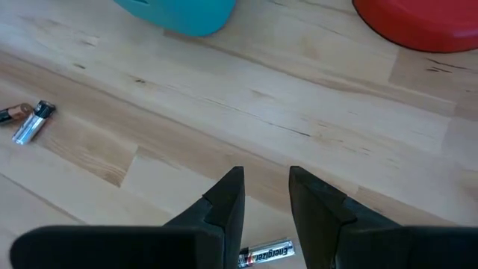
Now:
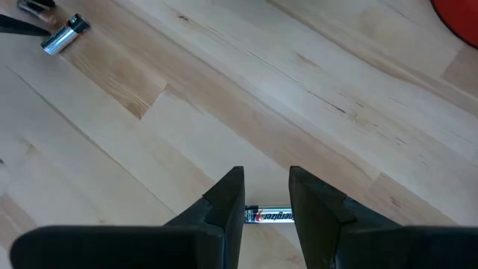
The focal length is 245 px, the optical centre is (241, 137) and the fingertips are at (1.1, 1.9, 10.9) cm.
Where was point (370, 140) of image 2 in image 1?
[340, 156]
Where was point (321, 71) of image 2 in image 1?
[278, 102]
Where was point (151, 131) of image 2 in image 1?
[131, 196]
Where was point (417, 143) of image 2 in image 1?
[384, 149]
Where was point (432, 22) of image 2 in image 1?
[365, 33]
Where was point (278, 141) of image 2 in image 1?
[254, 178]
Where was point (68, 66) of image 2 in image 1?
[42, 151]
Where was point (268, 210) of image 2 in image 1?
[258, 251]
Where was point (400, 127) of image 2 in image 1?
[364, 137]
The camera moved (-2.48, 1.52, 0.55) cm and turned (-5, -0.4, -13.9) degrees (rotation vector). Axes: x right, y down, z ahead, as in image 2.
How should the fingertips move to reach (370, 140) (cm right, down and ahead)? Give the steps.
In image 1: (340, 156)
Lens distortion: small
Corrected for the turn = (340, 156) rotated by (5, 0.4, 13.9) degrees = (336, 158)
Parallax in x = 336 - 370 = -34 px
Pixels from centre = 336 - 241 = 95 px
Depth = (focal length · move right - pixels from centre · move ahead) / parallax = (245 · (-2.48) - 95 · 0.55) / (-34) = (-607.6 - 52.25) / (-34) = -659.85 / (-34) = 19.4 cm
Right of the camera = (x - centre x) · depth / focal length = (370 - 241) · 19.4 / 245 = 10.2 cm
Down from the camera = (y - centre y) · depth / focal length = (140 - 137) · 19.4 / 245 = 0.2 cm
Offset = (right, down, depth) - fingertips = (10.2, 0.2, 19.4) - (1.1, 1.9, 10.9) = (9.1, -1.7, 8.5) cm
Between the fingers? no
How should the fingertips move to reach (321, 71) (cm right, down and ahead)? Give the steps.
In image 1: (278, 102)
Lens distortion: small
Corrected for the turn = (278, 102) rotated by (5, 0.4, 13.9) degrees = (290, 90)
Parallax in x = 290 - 321 = -31 px
Pixels from centre = 290 - 241 = 49 px
Depth = (focal length · move right - pixels from centre · move ahead) / parallax = (245 · (-2.48) - 49 · 0.55) / (-31) = (-607.6 - 26.95) / (-31) = -634.55 / (-31) = 20.5 cm
Right of the camera = (x - centre x) · depth / focal length = (321 - 241) · 20.5 / 245 = 6.7 cm
Down from the camera = (y - centre y) · depth / focal length = (71 - 137) · 20.5 / 245 = -5.5 cm
Offset = (right, down, depth) - fingertips = (6.7, -5.5, 20.5) - (1.1, 1.9, 10.9) = (5.6, -7.4, 9.6) cm
Between the fingers? no
